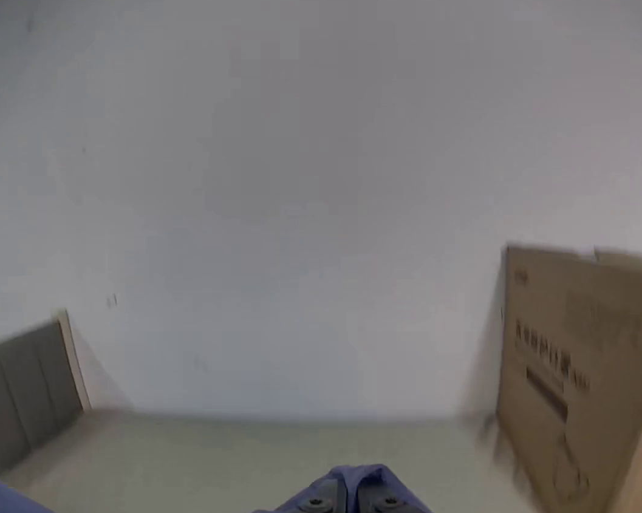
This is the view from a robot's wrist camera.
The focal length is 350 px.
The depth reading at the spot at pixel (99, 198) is 1070 mm.
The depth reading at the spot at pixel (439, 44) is 870 mm.
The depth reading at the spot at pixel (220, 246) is 1005 mm.
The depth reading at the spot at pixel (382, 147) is 919 mm.
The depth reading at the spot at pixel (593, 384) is 408 mm.
